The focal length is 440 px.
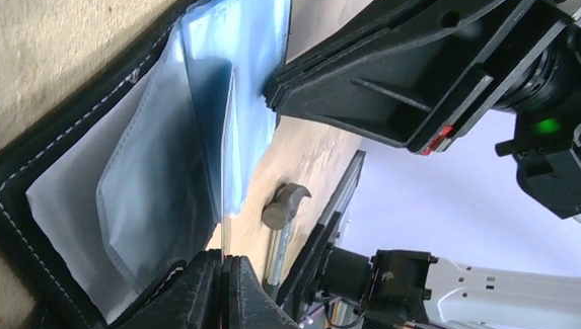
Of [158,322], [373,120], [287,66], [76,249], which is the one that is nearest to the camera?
[158,322]

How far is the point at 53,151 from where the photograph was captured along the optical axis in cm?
9.0

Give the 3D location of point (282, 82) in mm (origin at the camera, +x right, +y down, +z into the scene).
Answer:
(-4, -35, 190)

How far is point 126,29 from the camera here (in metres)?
0.110

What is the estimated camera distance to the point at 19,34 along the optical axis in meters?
0.080

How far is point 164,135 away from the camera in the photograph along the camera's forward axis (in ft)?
0.425

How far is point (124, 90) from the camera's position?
10.9 centimetres

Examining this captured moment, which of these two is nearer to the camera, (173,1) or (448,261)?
(173,1)

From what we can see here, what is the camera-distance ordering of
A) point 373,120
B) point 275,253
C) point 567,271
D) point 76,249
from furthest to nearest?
point 567,271
point 275,253
point 373,120
point 76,249

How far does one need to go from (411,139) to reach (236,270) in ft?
0.470

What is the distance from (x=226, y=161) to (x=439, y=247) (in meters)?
0.759

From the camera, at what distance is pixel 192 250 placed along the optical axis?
0.543 ft

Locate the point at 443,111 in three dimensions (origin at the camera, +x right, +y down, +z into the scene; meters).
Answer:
(0.074, -0.025, 0.222)

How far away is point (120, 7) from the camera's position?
10.6cm

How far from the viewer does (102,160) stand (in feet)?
0.349

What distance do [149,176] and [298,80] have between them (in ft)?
0.285

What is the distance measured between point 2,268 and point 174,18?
0.268ft

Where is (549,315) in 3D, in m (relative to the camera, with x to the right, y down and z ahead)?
(0.261, 0.154, 0.459)

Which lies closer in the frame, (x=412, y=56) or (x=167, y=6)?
(x=167, y=6)

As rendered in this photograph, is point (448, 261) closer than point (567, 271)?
Yes

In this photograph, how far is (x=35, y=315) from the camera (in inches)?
4.04

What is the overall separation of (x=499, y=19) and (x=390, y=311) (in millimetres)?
397

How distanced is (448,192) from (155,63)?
755mm
